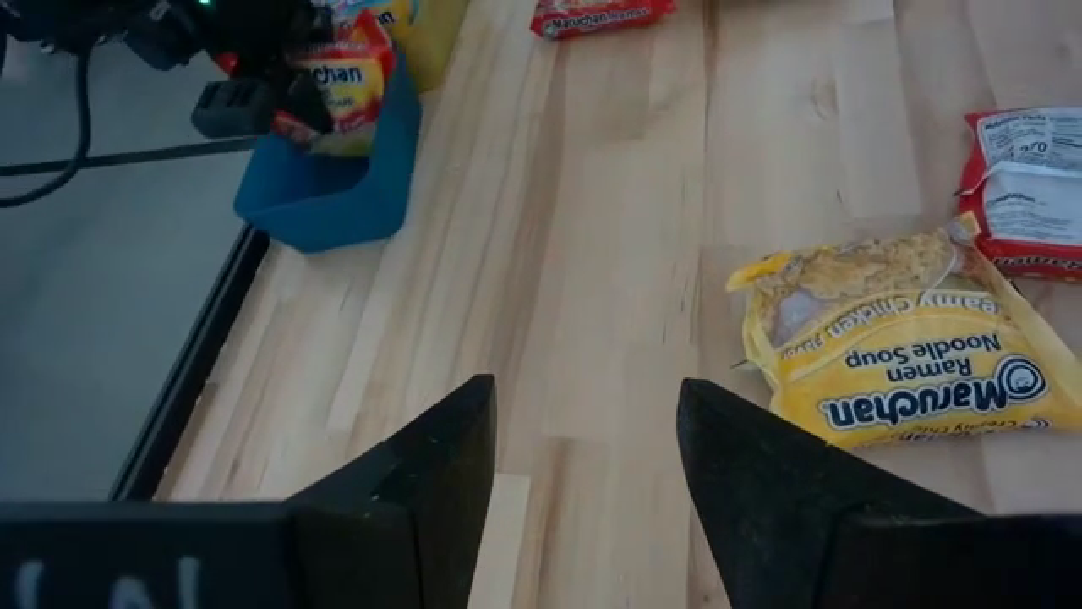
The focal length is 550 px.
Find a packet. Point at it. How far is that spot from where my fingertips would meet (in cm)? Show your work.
Where the fingertips would meet: at (595, 406), depth ~ 11.0 cm
Packet: at (903, 349), depth ~ 26.2 cm
Forward = object depth - fingertip depth = 26.2 - 11.0 = 15.2 cm
Right of the fingertips ~ 16.3 cm
Down from the fingertips ~ 0.0 cm
Total distance = sqrt(forward**2 + right**2 + down**2) = sqrt(15.2**2 + 16.3**2 + 0.0**2) = 22.3 cm
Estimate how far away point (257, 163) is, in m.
0.48
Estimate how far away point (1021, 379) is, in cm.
25.1
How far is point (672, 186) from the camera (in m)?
0.40
